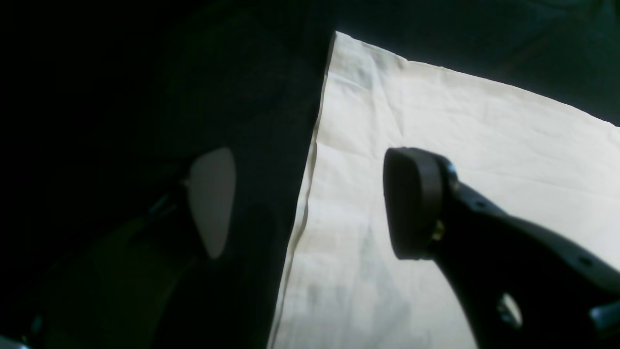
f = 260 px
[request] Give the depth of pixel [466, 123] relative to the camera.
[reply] Around 270 millimetres
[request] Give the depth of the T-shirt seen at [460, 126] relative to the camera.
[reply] Around 269 millimetres
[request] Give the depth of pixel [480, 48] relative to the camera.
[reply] Around 286 millimetres
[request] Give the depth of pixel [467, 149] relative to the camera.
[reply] Around 267 millimetres
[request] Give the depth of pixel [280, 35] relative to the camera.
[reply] Around 250 millimetres
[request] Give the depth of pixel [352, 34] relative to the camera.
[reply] Around 261 millimetres
